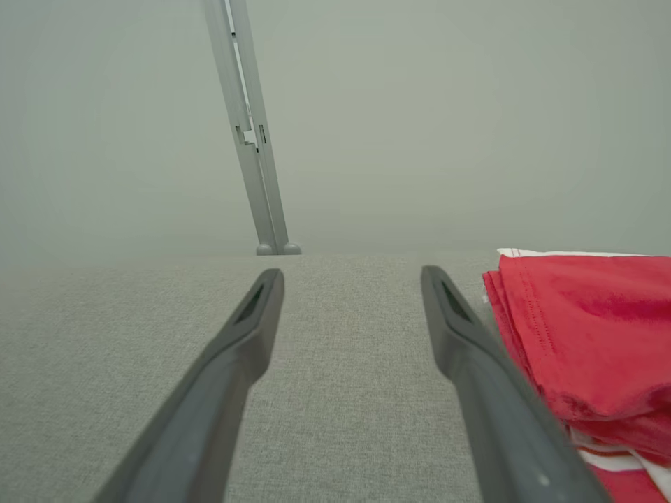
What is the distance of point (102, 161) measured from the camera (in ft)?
2.55

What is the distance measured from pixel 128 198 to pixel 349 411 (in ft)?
2.60

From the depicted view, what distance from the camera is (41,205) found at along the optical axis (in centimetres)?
86.1

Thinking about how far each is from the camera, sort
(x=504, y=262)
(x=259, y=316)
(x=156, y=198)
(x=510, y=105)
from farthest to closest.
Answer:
1. (x=156, y=198)
2. (x=510, y=105)
3. (x=504, y=262)
4. (x=259, y=316)

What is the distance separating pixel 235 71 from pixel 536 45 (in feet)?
1.73

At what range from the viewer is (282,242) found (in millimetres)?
813

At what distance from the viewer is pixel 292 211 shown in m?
0.77

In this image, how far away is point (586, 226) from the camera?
2.205 feet

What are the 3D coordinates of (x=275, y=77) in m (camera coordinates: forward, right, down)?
(0.641, -0.112, -0.326)

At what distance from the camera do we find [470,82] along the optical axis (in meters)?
0.59

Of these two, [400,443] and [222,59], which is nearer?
[400,443]

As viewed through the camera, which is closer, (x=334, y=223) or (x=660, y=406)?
(x=660, y=406)

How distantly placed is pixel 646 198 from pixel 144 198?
1051 mm

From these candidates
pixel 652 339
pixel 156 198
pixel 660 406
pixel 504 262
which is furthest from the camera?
pixel 156 198

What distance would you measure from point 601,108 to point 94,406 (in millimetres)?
807

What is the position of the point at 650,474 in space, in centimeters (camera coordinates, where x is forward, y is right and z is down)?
(17.4, 16.9, 12.0)

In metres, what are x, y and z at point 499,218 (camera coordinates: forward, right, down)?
(0.695, 0.334, -0.067)

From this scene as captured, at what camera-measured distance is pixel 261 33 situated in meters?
0.61

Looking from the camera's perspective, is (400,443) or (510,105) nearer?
(400,443)

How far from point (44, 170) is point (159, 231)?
30.7cm

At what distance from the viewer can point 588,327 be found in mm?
211

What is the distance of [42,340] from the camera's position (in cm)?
35.0

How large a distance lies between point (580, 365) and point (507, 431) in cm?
17.2
